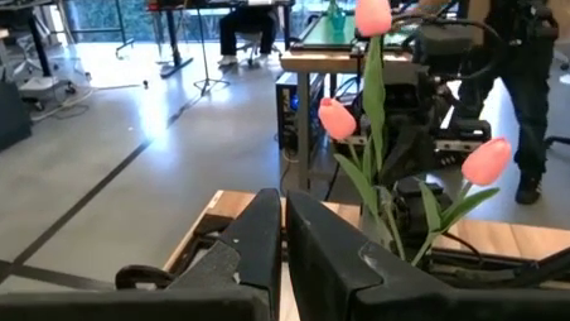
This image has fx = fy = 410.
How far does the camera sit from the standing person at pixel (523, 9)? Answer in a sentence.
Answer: The camera is separated from the standing person at pixel (523, 9) by 1.63m.
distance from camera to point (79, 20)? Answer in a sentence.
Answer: Measured from the camera, point (79, 20) is 5.14m away.
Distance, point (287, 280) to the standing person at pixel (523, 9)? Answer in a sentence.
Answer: distance from point (287, 280) to the standing person at pixel (523, 9) is roughly 1.54m
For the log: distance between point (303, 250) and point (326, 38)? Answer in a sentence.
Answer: The Euclidean distance from point (303, 250) to point (326, 38) measures 2.06m.
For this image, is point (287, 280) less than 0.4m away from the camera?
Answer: No
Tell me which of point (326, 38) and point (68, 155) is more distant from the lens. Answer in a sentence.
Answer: Between point (326, 38) and point (68, 155), the greater distance from the camera belongs to point (68, 155).
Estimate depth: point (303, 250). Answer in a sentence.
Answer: The z-distance from the camera to point (303, 250) is 0.08m.
